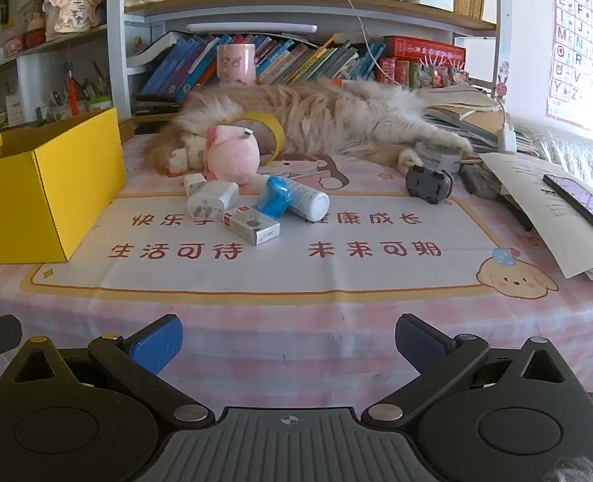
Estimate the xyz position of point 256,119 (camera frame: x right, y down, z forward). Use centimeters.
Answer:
(-5.9, -18.3, 47.1)

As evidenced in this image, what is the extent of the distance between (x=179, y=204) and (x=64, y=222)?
149 millimetres

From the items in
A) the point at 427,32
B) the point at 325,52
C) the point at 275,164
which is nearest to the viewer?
the point at 275,164

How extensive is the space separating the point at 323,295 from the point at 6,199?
0.31 m

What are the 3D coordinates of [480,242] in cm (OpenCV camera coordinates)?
(20.8, 0.2, 33.3)

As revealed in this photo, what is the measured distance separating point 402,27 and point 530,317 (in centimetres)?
89.0

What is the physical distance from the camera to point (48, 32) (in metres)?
0.52

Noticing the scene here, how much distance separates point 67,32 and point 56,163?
625 mm

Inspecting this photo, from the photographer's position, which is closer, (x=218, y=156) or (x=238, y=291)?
(x=238, y=291)

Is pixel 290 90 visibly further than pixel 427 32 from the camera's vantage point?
No

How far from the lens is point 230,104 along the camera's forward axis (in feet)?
1.78

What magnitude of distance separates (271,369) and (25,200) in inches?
10.68

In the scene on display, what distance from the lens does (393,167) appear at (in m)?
0.53

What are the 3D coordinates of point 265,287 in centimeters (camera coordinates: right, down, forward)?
(-2.5, 3.8, 26.4)

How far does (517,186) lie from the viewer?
14.81 inches

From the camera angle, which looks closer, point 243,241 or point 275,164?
point 243,241

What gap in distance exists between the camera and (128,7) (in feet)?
1.85

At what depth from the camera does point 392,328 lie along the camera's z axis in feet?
0.76

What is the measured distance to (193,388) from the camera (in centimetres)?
26.3

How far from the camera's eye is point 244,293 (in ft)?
0.84

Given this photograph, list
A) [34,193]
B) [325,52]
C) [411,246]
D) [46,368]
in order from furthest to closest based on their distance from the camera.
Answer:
1. [325,52]
2. [411,246]
3. [34,193]
4. [46,368]

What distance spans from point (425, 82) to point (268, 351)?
2.404 ft

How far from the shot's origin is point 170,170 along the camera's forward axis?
0.47m
